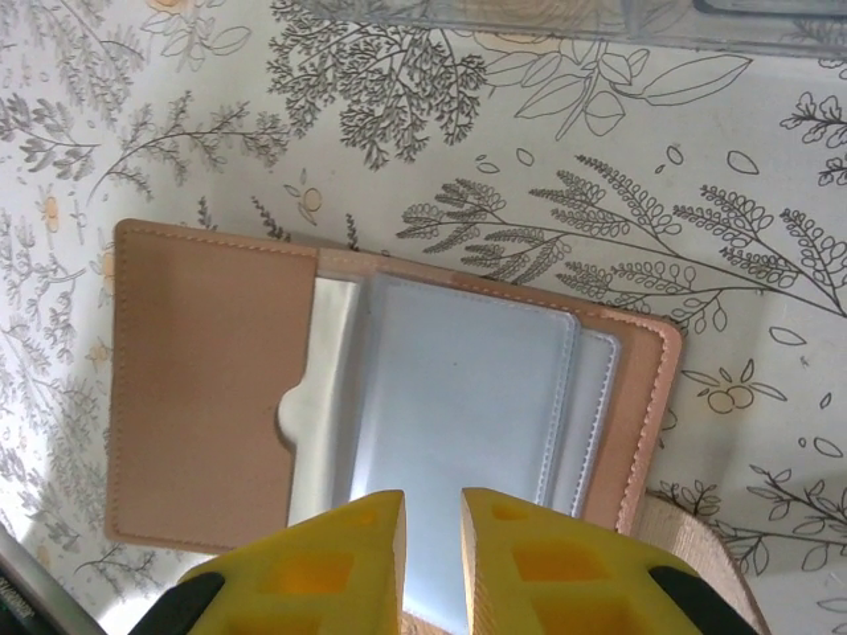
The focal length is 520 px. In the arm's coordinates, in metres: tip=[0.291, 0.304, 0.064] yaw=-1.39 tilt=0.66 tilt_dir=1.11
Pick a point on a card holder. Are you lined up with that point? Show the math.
Card holder: at (463, 398)
Going straight down, the gripper lands at: (528, 444)
Error right in the picture ≈ -0.017 m
Error up in the picture ≈ 0.010 m
Picture right, in the arm's axes = (cos(yaw), sin(yaw)) = (cos(-1.39), sin(-1.39)) = (0.180, -0.984)
Picture up, in the arm's axes = (-sin(yaw), cos(yaw)) = (0.984, 0.180)
Move = error right × picture right + error up × picture up = -0.017 × (0.180, -0.984) + 0.010 × (0.984, 0.180) = (0.007, 0.019) m
New position = tip + move = (0.291, 0.304) + (0.007, 0.019) = (0.298, 0.323) m
Length of the move = √(0.007² + 0.019²) = 0.02025 m
Lined up (within 0.02 m)? 0.02025 ≥ 0.02, so no
